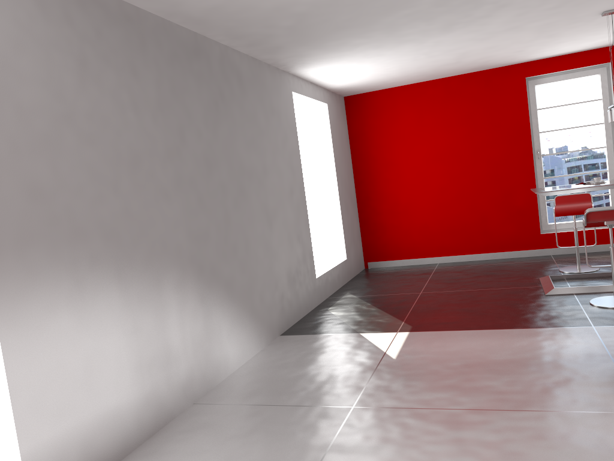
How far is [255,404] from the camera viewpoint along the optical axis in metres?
3.39

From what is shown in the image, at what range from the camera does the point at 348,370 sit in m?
3.80

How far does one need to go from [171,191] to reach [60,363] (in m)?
1.36

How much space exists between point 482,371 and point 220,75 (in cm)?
299

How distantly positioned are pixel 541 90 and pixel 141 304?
618 centimetres

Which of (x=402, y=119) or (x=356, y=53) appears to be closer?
(x=356, y=53)

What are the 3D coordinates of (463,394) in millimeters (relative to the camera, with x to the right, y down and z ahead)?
(920, 966, 3134)

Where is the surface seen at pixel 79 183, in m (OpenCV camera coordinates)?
(-1.19, -0.24, 2.77)

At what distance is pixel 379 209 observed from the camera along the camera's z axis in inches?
312

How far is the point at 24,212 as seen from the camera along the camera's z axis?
95.8 inches

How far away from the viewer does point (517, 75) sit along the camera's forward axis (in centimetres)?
710

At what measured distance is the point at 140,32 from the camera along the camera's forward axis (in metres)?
3.38

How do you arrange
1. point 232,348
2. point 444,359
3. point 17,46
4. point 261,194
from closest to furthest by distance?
point 17,46
point 444,359
point 232,348
point 261,194

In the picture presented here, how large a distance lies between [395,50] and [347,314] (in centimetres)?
275

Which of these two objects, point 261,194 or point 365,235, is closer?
point 261,194

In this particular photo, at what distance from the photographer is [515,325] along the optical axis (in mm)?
4339

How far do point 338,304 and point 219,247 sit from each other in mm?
2254

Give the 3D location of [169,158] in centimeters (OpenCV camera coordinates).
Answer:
(-92, -48, 355)

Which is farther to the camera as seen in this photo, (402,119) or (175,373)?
(402,119)

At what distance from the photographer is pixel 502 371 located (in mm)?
3399

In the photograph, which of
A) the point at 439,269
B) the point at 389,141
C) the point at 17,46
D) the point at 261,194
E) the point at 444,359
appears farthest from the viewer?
the point at 389,141

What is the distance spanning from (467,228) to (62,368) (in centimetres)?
611

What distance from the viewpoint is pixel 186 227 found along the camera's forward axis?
366 centimetres
